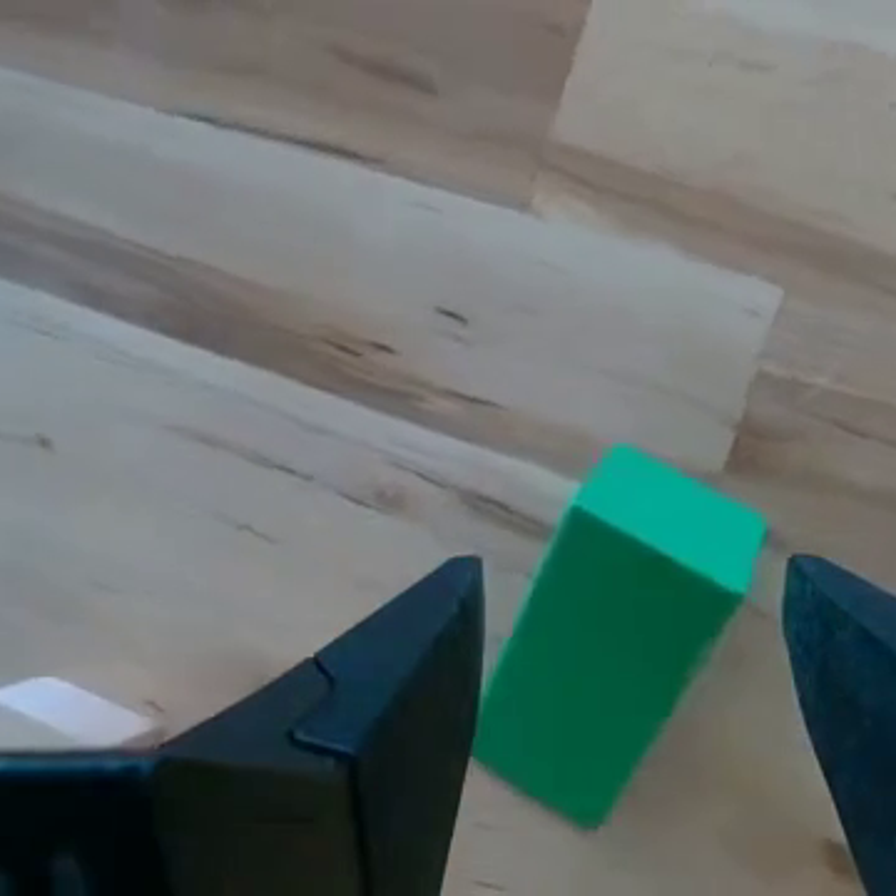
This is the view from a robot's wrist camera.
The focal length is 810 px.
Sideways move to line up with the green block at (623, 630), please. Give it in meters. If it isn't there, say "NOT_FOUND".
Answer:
0.002 meters to the left
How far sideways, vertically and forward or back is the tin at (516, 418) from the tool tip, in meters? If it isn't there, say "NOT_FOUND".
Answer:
NOT_FOUND
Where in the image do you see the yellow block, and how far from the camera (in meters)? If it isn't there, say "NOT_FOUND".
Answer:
NOT_FOUND
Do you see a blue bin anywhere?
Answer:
no
